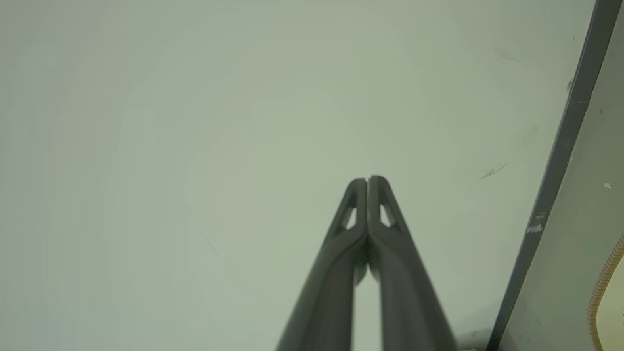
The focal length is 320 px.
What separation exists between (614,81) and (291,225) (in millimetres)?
640

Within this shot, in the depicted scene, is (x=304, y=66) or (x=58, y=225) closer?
(x=304, y=66)

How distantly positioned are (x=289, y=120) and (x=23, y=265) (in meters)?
0.630

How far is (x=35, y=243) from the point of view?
2.262ft

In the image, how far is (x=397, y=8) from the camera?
1.540 feet

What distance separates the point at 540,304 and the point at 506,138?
47.8 cm

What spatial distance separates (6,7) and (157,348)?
736 millimetres

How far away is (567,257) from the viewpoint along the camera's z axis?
0.644 m

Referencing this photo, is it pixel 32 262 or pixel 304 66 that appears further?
pixel 32 262

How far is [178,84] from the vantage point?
53.5 centimetres

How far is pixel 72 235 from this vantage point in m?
0.684

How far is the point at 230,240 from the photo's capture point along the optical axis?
2.398 feet

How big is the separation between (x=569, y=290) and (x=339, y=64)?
692mm

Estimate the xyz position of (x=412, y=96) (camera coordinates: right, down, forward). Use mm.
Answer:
(178, -141, 563)

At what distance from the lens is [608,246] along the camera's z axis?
0.521 meters

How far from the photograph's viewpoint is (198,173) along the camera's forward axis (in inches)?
25.37

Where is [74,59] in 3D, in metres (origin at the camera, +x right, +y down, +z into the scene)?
(-0.340, -0.168, 0.502)

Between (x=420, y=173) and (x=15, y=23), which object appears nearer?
(x=15, y=23)

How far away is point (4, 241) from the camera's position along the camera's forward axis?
67.9 centimetres

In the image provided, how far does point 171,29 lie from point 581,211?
0.790 meters

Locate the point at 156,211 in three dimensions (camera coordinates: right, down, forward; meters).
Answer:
(-0.304, 0.071, 0.680)
